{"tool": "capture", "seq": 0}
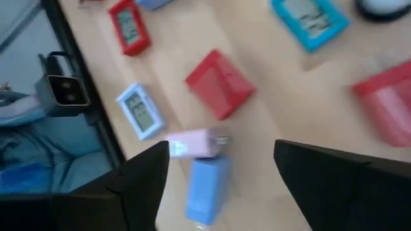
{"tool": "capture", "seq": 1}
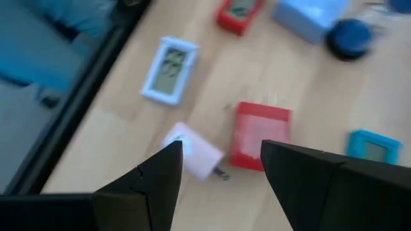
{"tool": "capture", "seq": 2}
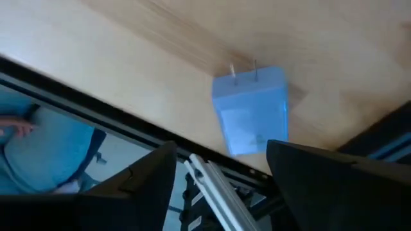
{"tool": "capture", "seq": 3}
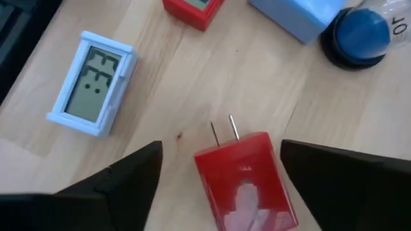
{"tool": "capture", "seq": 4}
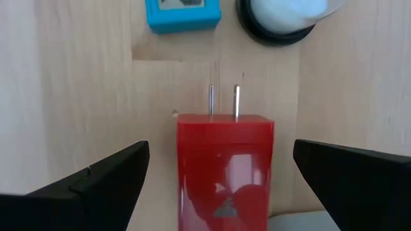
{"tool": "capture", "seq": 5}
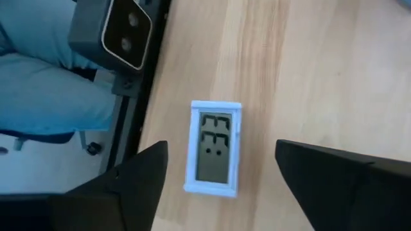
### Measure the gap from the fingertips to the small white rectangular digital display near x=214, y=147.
Around 34mm

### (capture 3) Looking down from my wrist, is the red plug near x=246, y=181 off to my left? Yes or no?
No

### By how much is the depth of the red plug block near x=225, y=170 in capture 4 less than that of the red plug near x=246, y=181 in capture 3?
21mm

